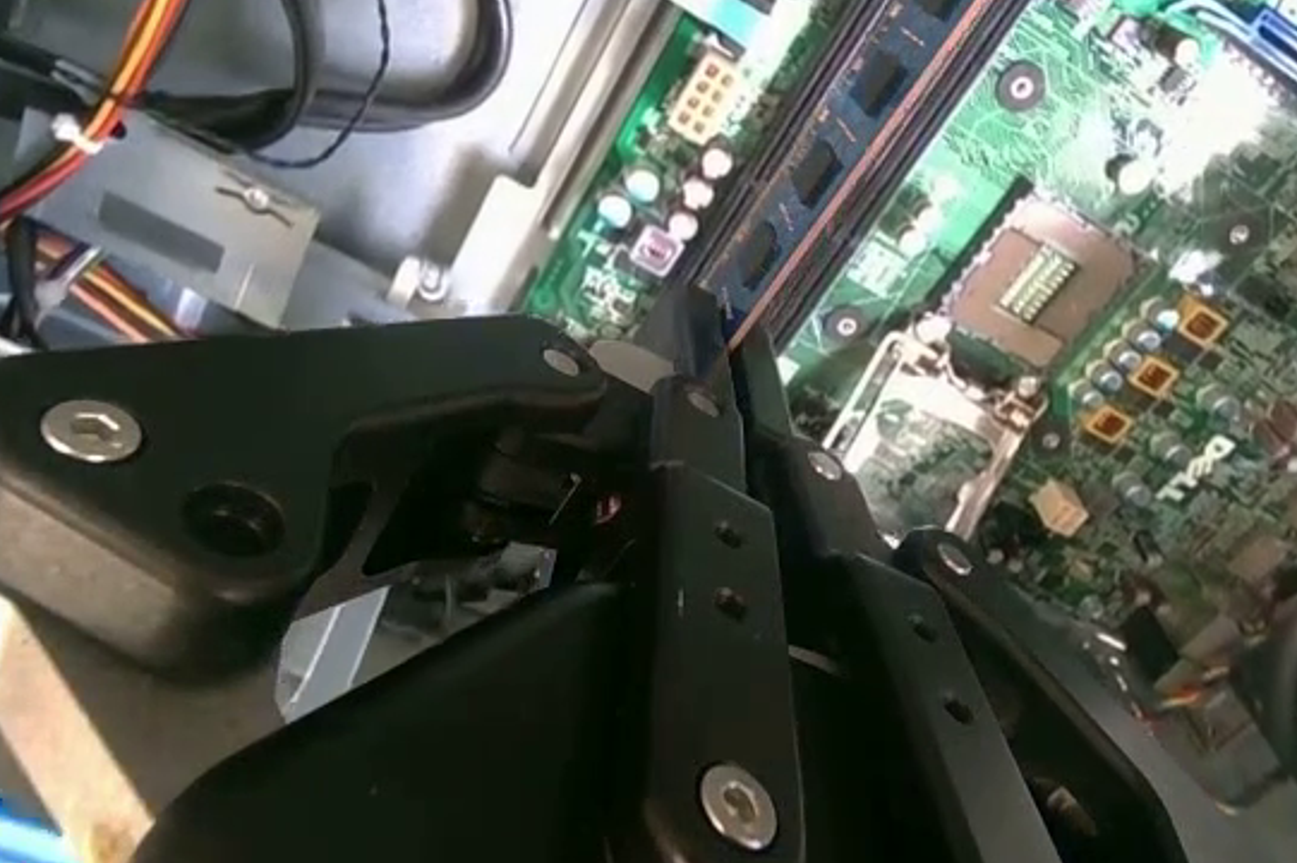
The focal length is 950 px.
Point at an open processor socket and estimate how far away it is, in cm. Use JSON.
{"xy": [1034, 269], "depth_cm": 25.5}
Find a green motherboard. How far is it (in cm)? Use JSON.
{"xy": [1252, 281], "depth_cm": 25.6}
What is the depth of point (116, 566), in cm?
6.2
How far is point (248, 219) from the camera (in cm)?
20.3
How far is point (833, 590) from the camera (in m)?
0.097
